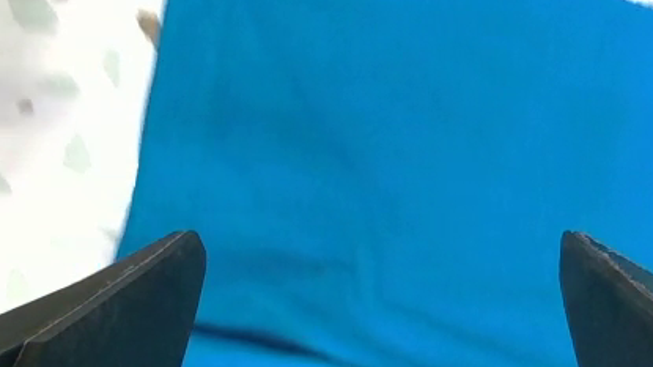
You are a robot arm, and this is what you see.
- measured depth of the blue cloth @ [391, 106]: 229 millimeters
